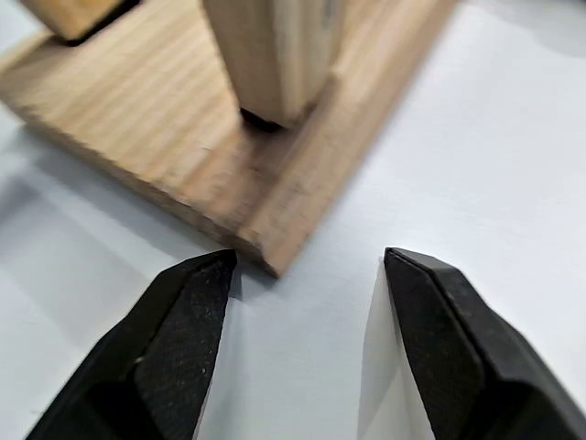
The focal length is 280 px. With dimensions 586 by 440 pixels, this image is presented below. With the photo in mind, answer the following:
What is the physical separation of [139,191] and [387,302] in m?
0.104

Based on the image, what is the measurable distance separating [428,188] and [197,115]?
9.2 centimetres

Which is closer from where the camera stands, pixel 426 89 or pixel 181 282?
pixel 181 282

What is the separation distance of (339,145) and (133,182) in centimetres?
7.9

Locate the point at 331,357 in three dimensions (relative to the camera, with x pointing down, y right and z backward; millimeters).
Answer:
(38, 10, -89)

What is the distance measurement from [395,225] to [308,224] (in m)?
0.033

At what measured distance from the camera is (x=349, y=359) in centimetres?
8.9

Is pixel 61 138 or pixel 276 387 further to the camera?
pixel 61 138

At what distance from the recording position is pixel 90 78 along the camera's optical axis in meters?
0.120

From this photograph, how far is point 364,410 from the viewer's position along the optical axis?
8.4cm

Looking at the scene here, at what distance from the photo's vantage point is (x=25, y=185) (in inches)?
4.79

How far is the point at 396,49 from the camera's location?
117 mm

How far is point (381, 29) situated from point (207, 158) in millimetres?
95

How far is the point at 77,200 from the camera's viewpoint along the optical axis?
11.7 centimetres

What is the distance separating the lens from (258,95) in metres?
0.086

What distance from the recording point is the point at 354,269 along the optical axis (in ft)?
0.328

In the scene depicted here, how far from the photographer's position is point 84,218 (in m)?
0.113

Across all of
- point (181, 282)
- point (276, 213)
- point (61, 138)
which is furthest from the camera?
point (61, 138)

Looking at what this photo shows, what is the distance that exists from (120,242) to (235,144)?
0.060m

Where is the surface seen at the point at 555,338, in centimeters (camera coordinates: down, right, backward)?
(3.3, 8.2, -8.9)

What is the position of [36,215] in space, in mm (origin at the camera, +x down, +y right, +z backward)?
(-9, -111, -115)

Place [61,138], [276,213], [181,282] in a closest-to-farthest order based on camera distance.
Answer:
1. [181,282]
2. [276,213]
3. [61,138]
